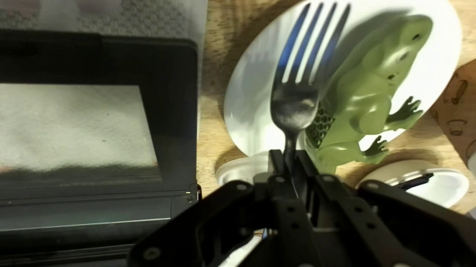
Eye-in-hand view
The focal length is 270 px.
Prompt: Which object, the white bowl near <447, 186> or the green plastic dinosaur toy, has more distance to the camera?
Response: The white bowl.

